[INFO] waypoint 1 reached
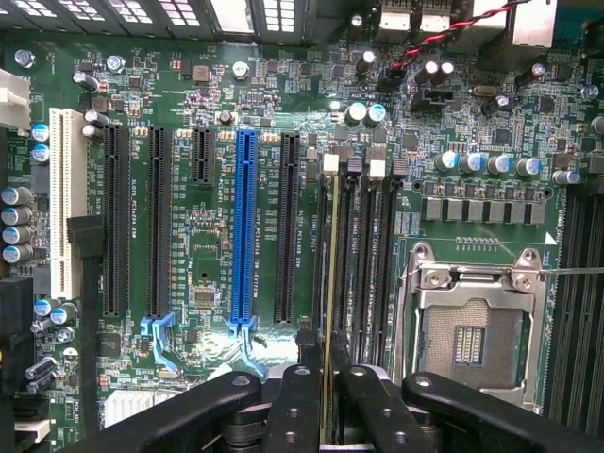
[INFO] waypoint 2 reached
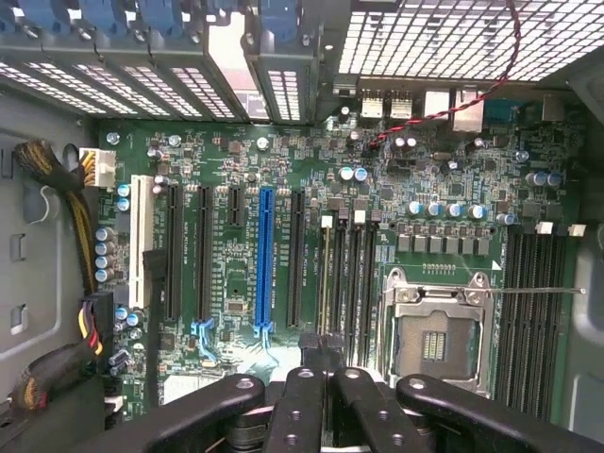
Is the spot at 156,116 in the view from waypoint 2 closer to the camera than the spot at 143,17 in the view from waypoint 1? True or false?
False
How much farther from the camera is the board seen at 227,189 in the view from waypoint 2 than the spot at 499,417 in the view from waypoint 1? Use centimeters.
15.4 centimeters
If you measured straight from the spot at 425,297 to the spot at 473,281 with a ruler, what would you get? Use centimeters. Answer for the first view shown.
Approx. 2.6 centimeters
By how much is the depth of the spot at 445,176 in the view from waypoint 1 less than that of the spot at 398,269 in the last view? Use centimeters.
6.5 centimeters
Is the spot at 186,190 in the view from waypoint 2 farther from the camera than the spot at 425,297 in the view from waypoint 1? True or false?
True
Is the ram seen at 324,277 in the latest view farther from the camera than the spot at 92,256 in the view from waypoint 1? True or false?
True
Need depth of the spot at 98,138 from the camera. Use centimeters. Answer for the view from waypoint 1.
Approx. 17.1 centimeters
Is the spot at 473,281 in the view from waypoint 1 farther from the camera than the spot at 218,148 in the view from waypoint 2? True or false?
False
